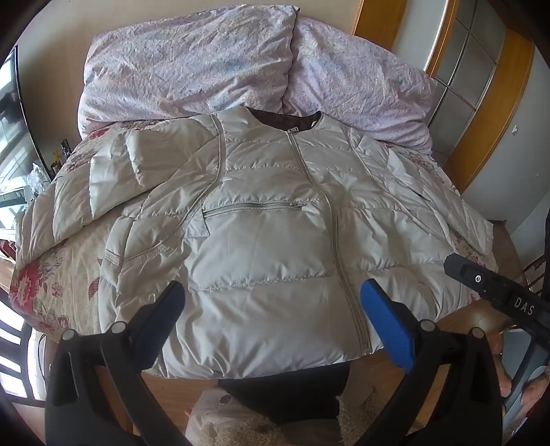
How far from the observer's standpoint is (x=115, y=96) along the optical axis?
1.190 ft

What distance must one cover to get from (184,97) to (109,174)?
0.281 meters

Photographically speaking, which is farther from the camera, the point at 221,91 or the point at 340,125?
the point at 340,125

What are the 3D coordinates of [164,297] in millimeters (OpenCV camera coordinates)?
(-53, 35, 87)

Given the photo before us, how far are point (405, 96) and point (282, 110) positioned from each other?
0.426 m

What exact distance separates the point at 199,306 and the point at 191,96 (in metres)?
0.477

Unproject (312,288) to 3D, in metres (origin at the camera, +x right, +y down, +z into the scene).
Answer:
(0.038, 0.063, 0.198)

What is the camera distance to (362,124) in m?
0.532

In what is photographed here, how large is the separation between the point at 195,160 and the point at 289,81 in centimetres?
36.9

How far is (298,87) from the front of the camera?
1.596ft

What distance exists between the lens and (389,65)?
0.442 meters

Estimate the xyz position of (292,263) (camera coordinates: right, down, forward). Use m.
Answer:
(0.019, 0.040, 0.213)

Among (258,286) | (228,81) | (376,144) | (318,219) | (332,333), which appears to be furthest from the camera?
(376,144)

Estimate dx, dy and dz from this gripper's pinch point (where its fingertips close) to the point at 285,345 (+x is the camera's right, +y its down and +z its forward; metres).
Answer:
(0.009, 0.066, 0.024)

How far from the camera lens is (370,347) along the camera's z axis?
18.0 centimetres

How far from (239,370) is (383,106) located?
27.08 inches

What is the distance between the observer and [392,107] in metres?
0.497

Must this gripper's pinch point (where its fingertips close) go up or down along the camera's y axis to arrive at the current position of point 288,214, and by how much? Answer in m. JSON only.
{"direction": "up", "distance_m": 0.047}

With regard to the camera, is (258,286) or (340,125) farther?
(340,125)

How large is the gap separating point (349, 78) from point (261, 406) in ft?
2.513

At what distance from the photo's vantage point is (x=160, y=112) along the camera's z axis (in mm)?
426

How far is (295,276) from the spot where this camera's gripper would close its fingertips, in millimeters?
83

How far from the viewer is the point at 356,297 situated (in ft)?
0.714

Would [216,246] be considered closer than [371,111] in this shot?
Yes

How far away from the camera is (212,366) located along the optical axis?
0.142 meters

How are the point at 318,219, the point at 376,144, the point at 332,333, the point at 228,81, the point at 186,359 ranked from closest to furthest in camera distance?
the point at 186,359 < the point at 332,333 < the point at 318,219 < the point at 228,81 < the point at 376,144

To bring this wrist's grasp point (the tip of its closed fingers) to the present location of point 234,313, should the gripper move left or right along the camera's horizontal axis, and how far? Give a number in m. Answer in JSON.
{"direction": "left", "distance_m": 0.034}
